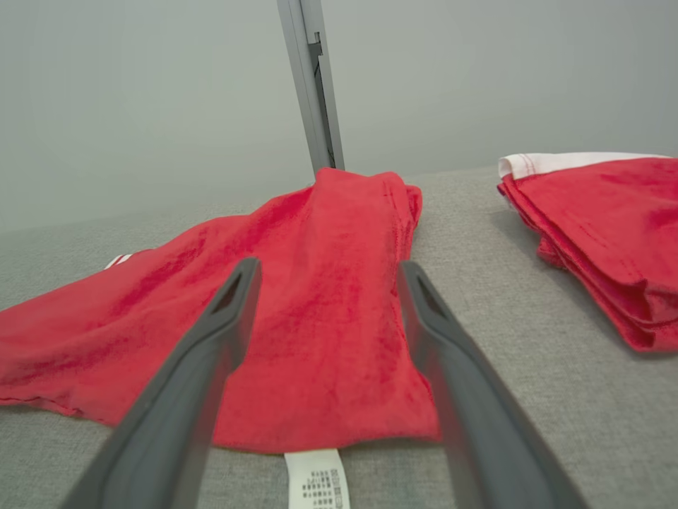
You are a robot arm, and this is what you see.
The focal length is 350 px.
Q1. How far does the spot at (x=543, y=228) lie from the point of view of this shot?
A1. 217 millimeters.

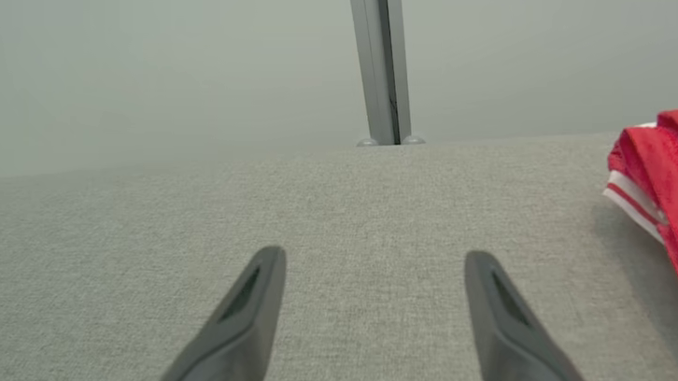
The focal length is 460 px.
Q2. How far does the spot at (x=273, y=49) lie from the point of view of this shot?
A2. 681 millimeters.

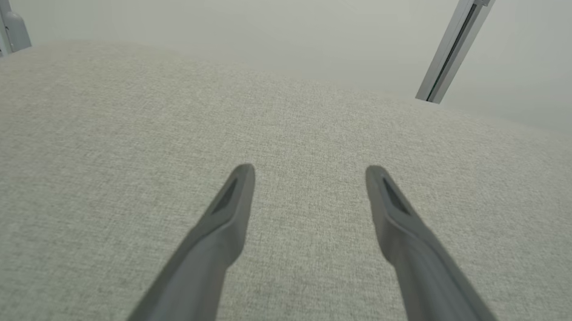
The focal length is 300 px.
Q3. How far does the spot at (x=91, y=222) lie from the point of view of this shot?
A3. 175 millimeters.

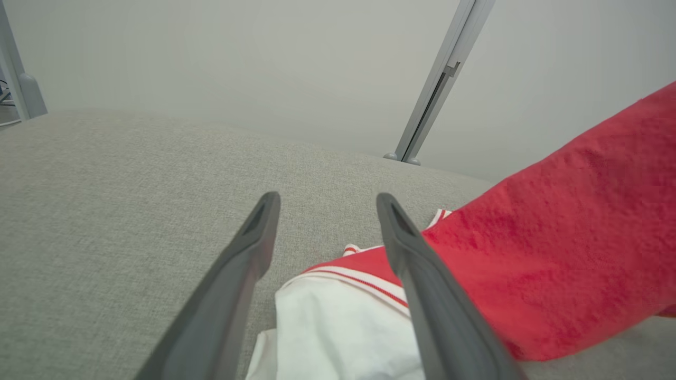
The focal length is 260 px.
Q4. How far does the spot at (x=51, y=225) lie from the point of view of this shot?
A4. 181 millimeters.

